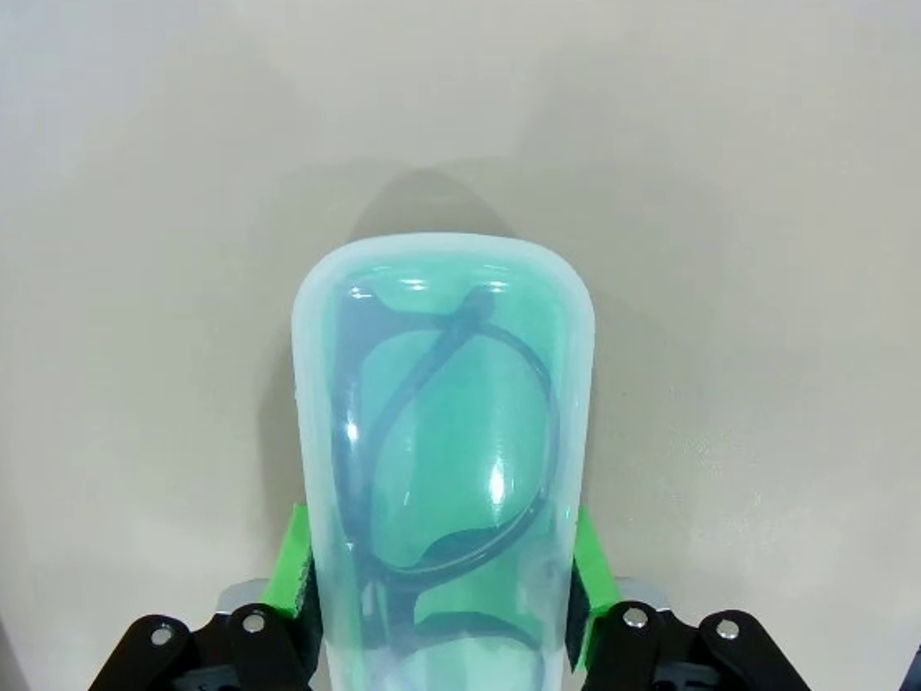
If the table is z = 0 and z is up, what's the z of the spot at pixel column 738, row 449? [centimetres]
~0.0 cm
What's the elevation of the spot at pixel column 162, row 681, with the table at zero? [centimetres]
~6.8 cm
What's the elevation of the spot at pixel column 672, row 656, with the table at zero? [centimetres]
~6.3 cm
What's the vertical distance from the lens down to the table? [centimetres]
~13.9 cm
